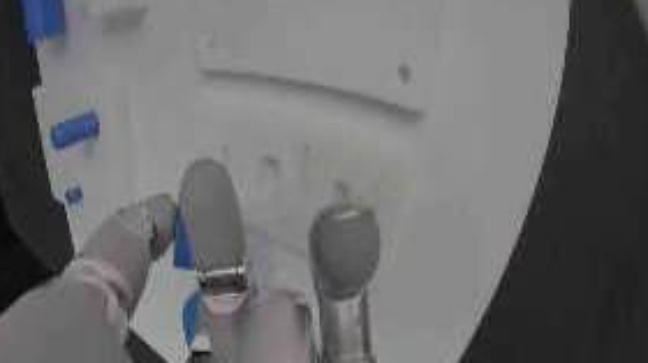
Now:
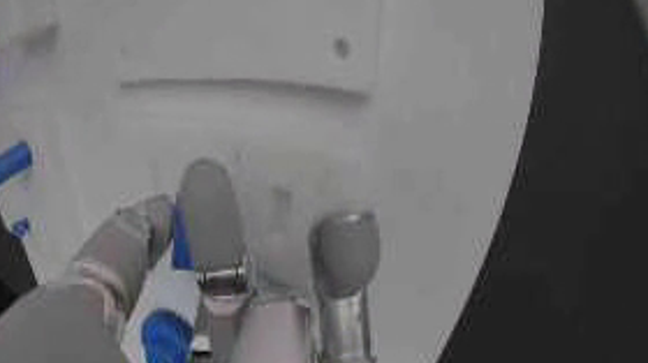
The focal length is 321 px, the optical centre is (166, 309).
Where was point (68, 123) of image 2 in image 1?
[140, 102]
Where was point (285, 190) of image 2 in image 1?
[345, 189]
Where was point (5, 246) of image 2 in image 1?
[47, 217]
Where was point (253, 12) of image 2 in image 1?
[333, 31]
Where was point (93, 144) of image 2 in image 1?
[163, 125]
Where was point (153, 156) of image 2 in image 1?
[225, 141]
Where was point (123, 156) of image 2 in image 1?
[193, 139]
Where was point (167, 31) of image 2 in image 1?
[254, 33]
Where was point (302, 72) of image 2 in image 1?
[369, 88]
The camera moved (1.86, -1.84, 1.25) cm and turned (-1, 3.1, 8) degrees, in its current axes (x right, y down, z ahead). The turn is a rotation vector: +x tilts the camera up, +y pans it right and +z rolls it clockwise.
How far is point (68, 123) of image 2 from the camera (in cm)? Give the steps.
In image 1: (140, 102)
Lens distortion: too large to triangulate
Depth by eye ≈ 19.0 cm
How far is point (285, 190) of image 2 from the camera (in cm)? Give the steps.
In image 1: (345, 189)
Lens distortion: too large to triangulate
Depth by eye ≈ 11.5 cm
